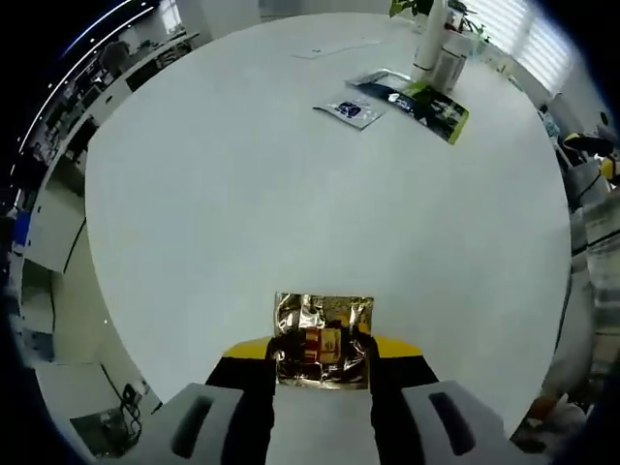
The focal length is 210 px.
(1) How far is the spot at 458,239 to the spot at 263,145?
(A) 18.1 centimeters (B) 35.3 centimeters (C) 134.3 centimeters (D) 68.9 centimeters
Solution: (A) 18.1 centimeters
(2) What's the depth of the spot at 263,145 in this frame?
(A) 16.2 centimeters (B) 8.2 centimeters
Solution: (A) 16.2 centimeters
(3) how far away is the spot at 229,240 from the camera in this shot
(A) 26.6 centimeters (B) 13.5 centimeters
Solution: (B) 13.5 centimeters
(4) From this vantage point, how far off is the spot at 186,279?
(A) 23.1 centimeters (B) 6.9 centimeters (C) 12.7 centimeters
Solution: (C) 12.7 centimeters
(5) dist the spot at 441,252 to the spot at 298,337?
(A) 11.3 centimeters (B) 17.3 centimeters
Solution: (A) 11.3 centimeters
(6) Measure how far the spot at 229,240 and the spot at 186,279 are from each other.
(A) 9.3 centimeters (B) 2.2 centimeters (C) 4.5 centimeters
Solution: (C) 4.5 centimeters
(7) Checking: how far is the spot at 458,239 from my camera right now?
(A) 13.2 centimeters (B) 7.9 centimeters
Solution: (A) 13.2 centimeters
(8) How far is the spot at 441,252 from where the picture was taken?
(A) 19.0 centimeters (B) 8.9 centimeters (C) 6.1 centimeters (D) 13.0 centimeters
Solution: (D) 13.0 centimeters
